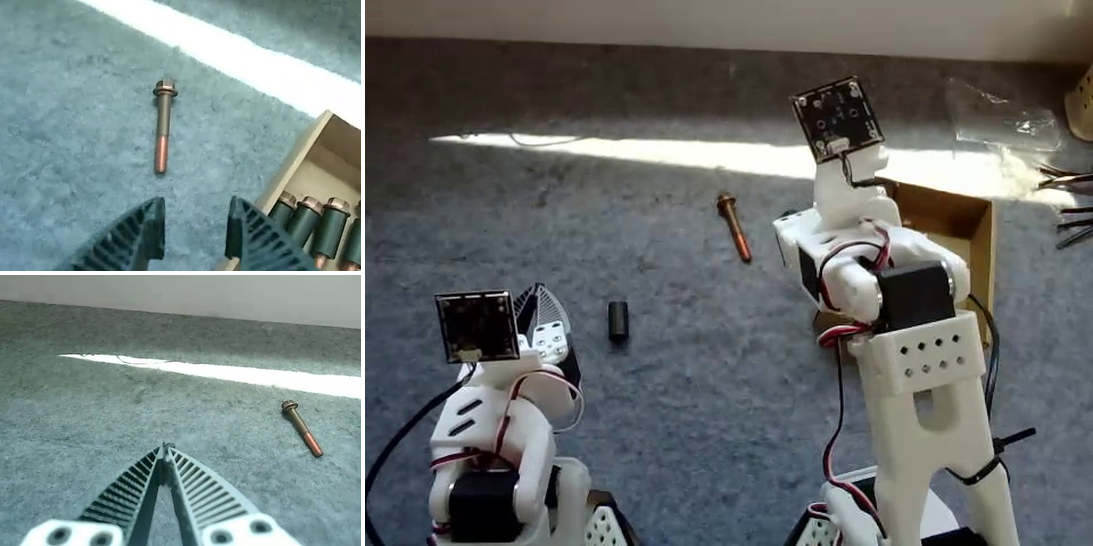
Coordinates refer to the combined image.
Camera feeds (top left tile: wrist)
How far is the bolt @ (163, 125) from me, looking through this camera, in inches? Approximately 11.9 inches
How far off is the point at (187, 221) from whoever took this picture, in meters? Approximately 0.288 meters
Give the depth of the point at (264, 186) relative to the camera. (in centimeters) Approximately 30.0 centimeters
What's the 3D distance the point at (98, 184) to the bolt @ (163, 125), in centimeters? Approximately 6.7 centimeters
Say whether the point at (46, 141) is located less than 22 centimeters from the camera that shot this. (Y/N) N
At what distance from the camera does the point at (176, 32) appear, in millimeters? Approximately 342 millimeters
